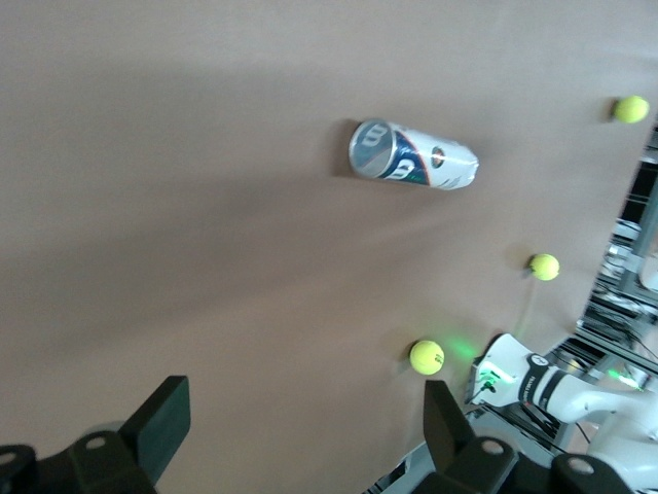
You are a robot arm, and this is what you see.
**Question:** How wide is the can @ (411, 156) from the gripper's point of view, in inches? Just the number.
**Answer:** 2.7

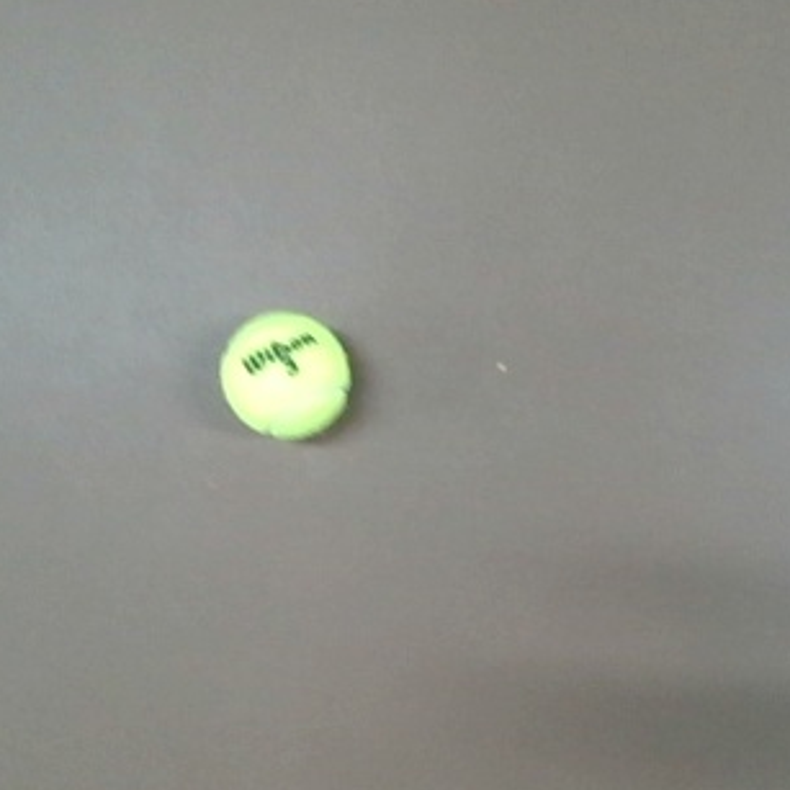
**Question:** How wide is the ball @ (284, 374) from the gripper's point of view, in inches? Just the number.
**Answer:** 2.8

